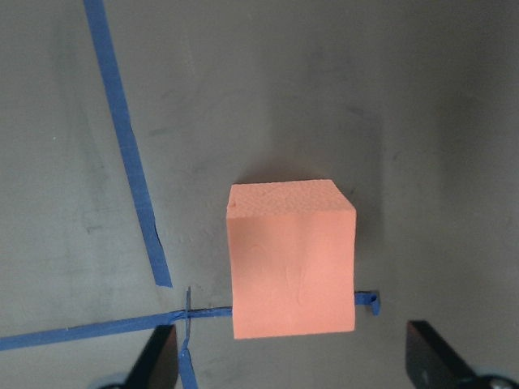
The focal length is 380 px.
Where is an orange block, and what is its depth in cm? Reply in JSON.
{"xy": [290, 230], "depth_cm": 16.9}
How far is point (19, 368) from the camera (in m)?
0.255
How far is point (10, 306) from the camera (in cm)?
24.2
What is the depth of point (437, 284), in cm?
24.6
